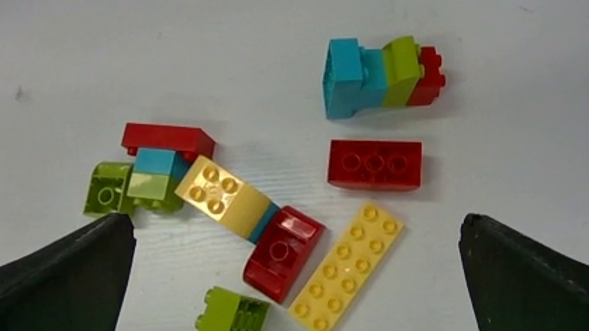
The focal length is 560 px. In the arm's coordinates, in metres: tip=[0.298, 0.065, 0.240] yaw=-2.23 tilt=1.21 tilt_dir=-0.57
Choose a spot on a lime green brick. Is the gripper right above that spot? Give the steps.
Lime green brick: at (234, 319)
Where the gripper would land: (381, 299)
Offset right in the picture ≈ -0.082 m
Offset up in the picture ≈ -0.014 m
Picture right, in the arm's axes = (cos(yaw), sin(yaw)) = (cos(-2.23), sin(-2.23)) = (-0.612, -0.790)
Picture up, in the arm's axes = (-sin(yaw), cos(yaw)) = (0.790, -0.612)
Move = offset right × picture right + offset up × picture up = -0.082 × (-0.612, -0.790) + (-0.014) × (0.790, -0.612) = (0.039, 0.073) m
Goal = tip + move = (0.298, 0.065) + (0.039, 0.073) = (0.337, 0.138) m
Distance to move = √(0.039² + 0.073²) = 0.083 m
Lined up (within 0.02 m)? 0.083 ≥ 0.02, so no
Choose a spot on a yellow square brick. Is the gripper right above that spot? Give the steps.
Yellow square brick: at (336, 280)
Where the gripper would land: (381, 299)
Offset right in the picture ≈ -0.028 m
Offset up in the picture ≈ 0.012 m
Picture right, in the arm's axes = (cos(yaw), sin(yaw)) = (cos(-2.23), sin(-2.23)) = (-0.612, -0.790)
Picture up, in the arm's axes = (-sin(yaw), cos(yaw)) = (0.790, -0.612)
Move = offset right × picture right + offset up × picture up = -0.028 × (-0.612, -0.790) + 0.012 × (0.790, -0.612) = (0.027, 0.015) m
Goal = tip + move = (0.298, 0.065) + (0.027, 0.015) = (0.325, 0.080) m
Distance to move = √(0.027² + 0.015²) = 0.031 m
Lined up (within 0.02 m)? 0.031 ≥ 0.02, so no
